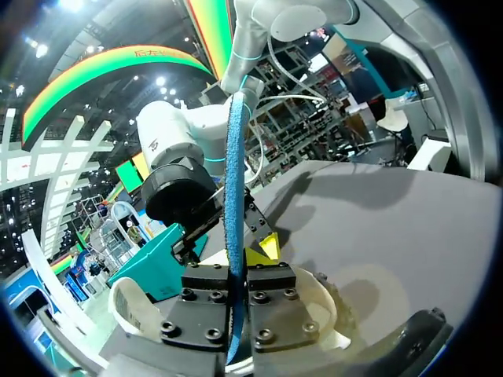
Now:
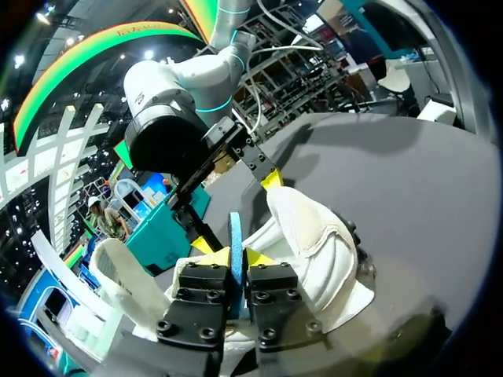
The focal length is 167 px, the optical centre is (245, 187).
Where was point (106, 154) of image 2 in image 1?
[107, 173]
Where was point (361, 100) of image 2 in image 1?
[361, 142]
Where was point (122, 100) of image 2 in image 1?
[129, 122]
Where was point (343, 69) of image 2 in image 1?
[344, 109]
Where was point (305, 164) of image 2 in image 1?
[301, 215]
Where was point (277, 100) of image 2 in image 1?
[279, 142]
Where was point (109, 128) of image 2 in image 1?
[114, 147]
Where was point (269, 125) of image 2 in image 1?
[270, 166]
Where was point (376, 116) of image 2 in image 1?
[372, 168]
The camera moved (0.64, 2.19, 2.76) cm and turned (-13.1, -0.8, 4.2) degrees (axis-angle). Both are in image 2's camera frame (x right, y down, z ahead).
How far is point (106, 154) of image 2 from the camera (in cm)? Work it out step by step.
Match in image 1: (107, 173)
Lens distortion: too large to triangulate
Depth by eye ≈ 556.2 cm
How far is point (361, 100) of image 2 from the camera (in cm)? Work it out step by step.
Match in image 1: (361, 142)
Lens distortion: too large to triangulate
Depth by eye ≈ 199.3 cm
